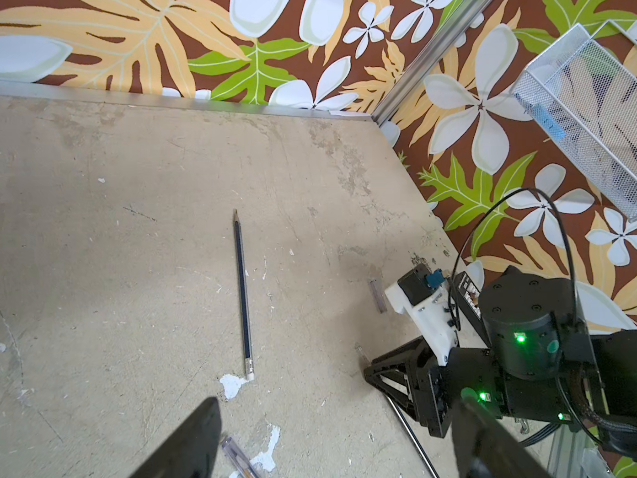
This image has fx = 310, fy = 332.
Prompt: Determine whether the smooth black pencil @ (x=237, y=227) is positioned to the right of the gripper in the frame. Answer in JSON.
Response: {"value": false}

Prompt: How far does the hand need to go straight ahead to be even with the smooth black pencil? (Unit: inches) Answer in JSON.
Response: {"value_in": 11}

